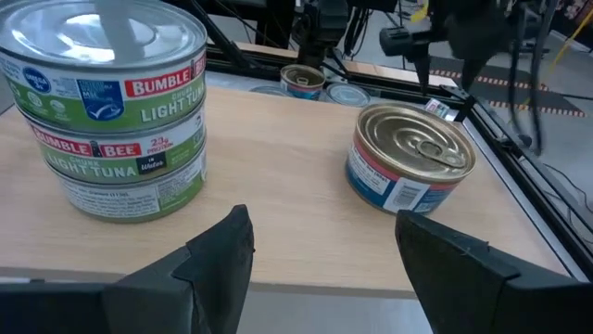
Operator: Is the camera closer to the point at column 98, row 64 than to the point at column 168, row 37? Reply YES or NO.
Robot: YES
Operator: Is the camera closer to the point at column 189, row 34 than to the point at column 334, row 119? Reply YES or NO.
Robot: YES
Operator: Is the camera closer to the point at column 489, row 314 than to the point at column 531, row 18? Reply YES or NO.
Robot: YES
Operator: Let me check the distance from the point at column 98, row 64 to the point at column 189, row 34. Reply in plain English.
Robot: Close to 5.0cm.
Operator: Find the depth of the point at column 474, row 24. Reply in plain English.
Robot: Looks like 32.8cm.
